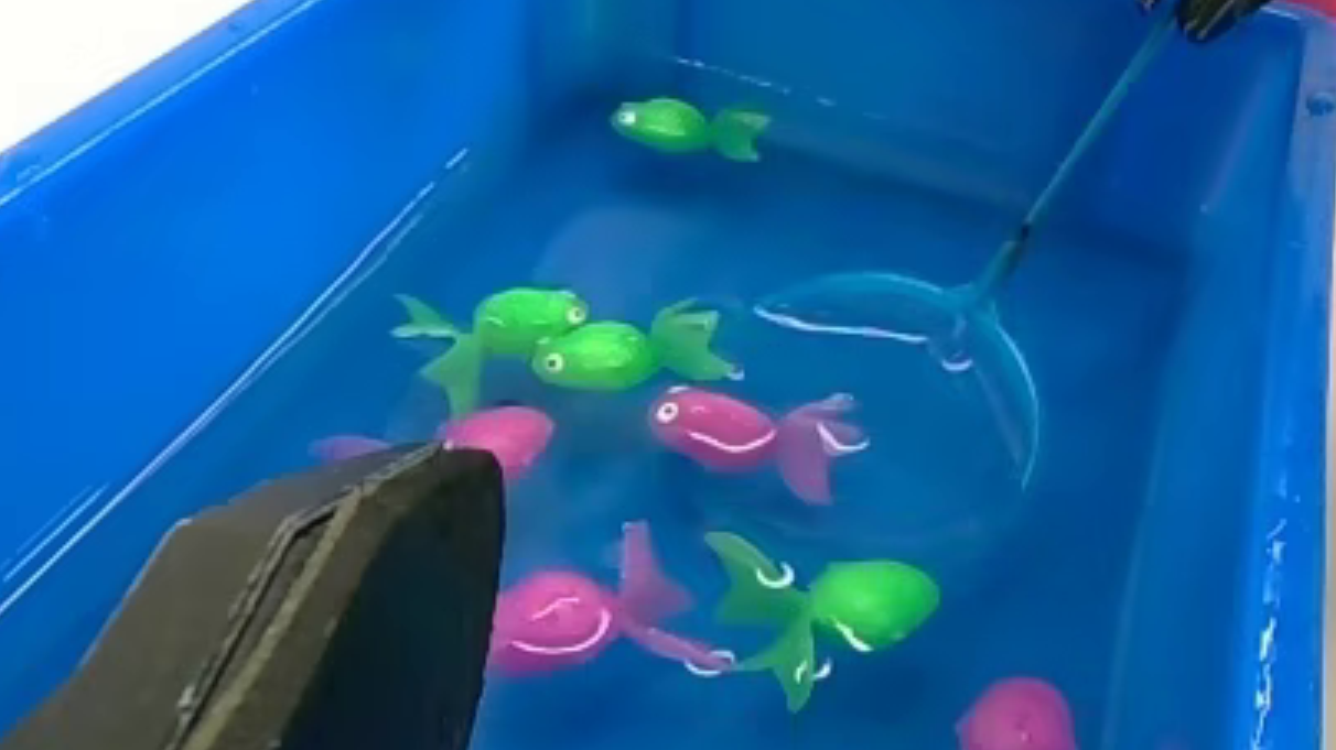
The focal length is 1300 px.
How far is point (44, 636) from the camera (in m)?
0.202
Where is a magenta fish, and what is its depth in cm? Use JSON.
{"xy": [1013, 731], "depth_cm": 20.9}
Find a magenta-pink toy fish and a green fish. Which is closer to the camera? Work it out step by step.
Magenta-pink toy fish: pixel (735, 441), depth ~ 24.3 cm
Green fish: pixel (874, 606), depth ~ 21.8 cm
Depths: 21.8 < 24.3
Closer to the camera: green fish
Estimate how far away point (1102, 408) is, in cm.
27.5
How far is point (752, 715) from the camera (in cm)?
20.8
